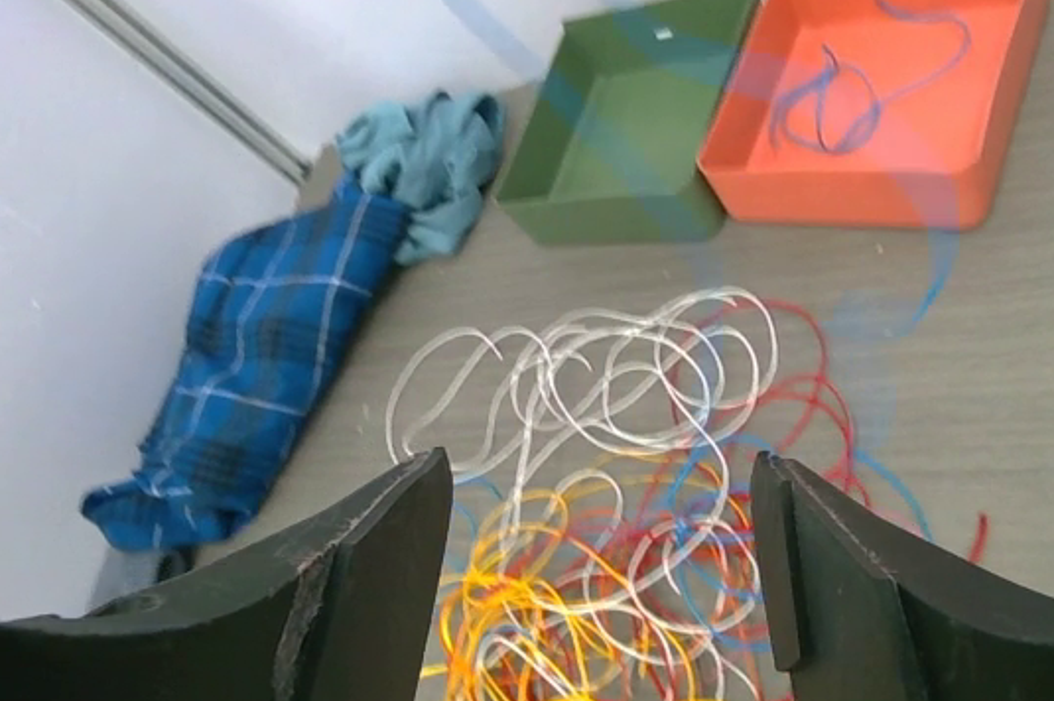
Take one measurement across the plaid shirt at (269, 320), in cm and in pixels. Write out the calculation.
Physical size: about 38.0 cm
Edges: (149, 548), (344, 179)
Size in pixels = sqrt((344 - 149)^2 + (548 - 179)^2) = 417 px
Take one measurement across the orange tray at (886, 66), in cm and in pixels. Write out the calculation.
Physical size: about 19.2 cm
Edges: (739, 61), (1028, 72)
Size in pixels = sqrt((1028 - 739)^2 + (72 - 61)^2) = 289 px
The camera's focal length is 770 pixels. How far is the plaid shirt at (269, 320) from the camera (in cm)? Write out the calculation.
Distance = focal length * physical size / size in pixels = 770 * 38.0 / 417 = 70.2 cm
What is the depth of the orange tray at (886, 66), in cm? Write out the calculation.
Distance = focal length * physical size / size in pixels = 770 * 19.2 / 289 = 51.2 cm
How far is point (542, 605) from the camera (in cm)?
46.9
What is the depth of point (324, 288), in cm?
68.3
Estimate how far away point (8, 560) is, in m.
0.703
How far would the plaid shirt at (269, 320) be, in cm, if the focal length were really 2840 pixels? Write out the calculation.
Distance = focal length * physical size / size in pixels = 2840 * 38.0 / 417 = 258.8 cm
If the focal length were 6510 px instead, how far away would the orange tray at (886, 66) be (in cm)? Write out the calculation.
Distance = focal length * physical size / size in pixels = 6510 * 19.2 / 289 = 432.5 cm
